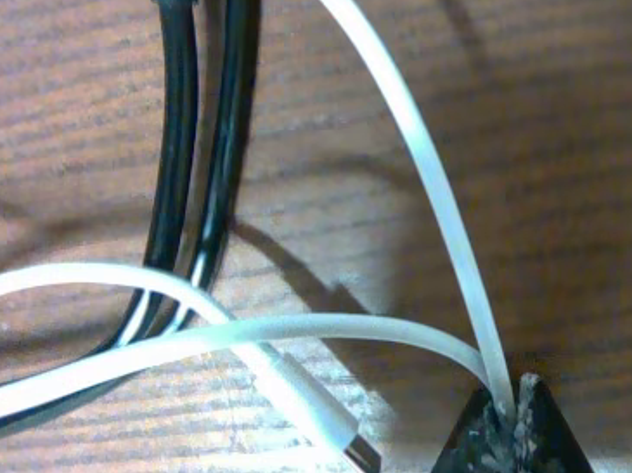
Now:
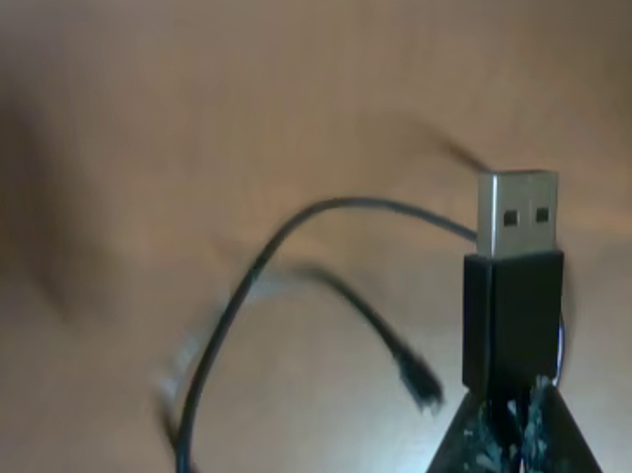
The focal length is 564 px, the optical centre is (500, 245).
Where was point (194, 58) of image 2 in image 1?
out of view
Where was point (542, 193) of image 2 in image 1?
moved
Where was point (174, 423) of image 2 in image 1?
out of view
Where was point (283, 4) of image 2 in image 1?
out of view
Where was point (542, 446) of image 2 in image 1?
on the gripper
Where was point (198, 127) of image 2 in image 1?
out of view
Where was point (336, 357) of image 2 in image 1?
out of view
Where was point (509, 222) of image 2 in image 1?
moved
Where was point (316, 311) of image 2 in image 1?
out of view
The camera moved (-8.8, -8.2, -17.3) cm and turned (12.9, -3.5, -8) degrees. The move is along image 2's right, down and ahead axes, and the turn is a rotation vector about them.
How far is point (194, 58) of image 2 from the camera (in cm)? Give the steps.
In image 1: out of view, so can't triangulate
Estimated depth: about 31.9 cm
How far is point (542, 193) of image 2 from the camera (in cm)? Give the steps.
In image 1: it moved, so can't triangulate
Estimated depth: about 9.8 cm
